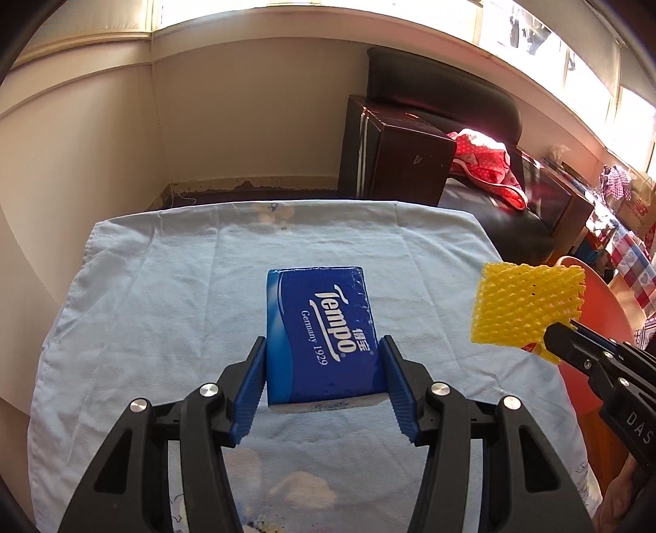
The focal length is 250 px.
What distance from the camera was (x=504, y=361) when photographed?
0.581 feet

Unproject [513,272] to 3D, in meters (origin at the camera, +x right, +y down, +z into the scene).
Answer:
(0.108, -0.003, 0.117)

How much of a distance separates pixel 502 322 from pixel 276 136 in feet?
4.06

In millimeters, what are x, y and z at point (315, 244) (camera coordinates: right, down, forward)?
(-10, -35, 257)

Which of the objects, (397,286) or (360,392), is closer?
(360,392)

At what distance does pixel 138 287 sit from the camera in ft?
0.65

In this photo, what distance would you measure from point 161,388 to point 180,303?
3.09 inches

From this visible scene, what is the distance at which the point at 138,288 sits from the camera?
0.650 feet

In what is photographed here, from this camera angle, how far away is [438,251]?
268 mm

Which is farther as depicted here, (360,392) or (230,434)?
(360,392)

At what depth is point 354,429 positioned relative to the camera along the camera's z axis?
0.465 ft

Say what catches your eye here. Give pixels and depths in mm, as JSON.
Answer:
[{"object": "glossy blue tissue pack", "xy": [322, 336], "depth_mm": 112}]

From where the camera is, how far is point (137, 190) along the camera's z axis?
87.3 cm

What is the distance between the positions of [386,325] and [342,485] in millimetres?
128

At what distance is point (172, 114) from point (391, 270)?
1297mm

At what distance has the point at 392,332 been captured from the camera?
7.71 inches

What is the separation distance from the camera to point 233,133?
1.02 metres

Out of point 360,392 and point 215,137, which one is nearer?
point 360,392
